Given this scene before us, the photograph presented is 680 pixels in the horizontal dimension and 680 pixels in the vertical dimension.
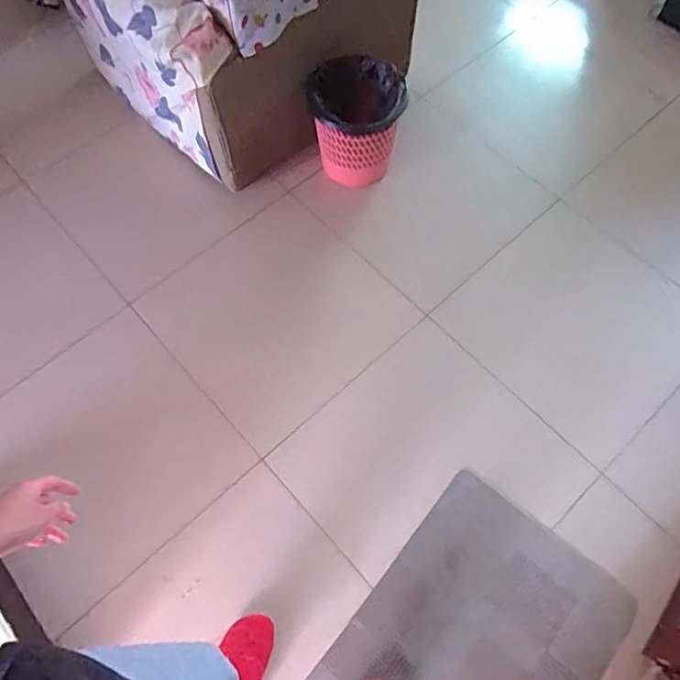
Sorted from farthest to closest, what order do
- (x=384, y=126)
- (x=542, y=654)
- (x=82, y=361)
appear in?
(x=82, y=361)
(x=384, y=126)
(x=542, y=654)

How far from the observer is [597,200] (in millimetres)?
1740

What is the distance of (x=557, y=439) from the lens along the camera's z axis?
4.546 feet

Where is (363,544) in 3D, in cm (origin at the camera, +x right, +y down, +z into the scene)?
(5.8, 50.7, 135.4)

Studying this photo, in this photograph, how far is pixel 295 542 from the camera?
1.36m

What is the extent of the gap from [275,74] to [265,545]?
1.22m

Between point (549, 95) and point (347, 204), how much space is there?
82.6 centimetres

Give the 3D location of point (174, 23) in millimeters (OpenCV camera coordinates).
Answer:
(-394, -754, 1302)

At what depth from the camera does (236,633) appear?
1.25 m

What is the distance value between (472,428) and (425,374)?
188 millimetres

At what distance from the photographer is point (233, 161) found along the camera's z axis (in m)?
1.65

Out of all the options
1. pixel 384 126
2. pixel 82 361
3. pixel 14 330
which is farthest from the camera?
pixel 14 330

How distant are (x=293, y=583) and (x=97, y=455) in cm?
66.6

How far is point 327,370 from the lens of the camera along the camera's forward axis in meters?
1.56

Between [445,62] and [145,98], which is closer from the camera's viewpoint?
[145,98]

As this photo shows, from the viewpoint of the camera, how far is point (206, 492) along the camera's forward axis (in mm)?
1421

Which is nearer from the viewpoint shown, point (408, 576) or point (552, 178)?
point (408, 576)

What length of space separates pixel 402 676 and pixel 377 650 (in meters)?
0.08

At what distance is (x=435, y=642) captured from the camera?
1.26 m

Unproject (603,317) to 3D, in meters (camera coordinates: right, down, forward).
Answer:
(0.793, -0.068, 1.647)

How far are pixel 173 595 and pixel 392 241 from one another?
1.27 meters

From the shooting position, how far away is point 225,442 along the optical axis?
4.974 feet

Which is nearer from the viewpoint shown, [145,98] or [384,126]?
[384,126]
